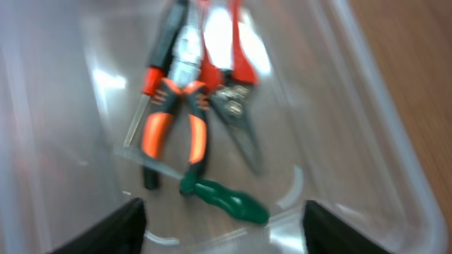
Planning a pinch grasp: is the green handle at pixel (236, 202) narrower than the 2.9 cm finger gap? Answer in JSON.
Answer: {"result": true}
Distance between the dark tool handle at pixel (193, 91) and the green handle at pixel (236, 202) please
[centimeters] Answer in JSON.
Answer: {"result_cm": 9.4}
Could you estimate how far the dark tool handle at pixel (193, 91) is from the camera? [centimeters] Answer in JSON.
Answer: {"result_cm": 18.3}
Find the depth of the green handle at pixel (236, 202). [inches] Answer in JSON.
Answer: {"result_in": 7.1}
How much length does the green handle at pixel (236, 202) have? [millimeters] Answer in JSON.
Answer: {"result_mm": 65}
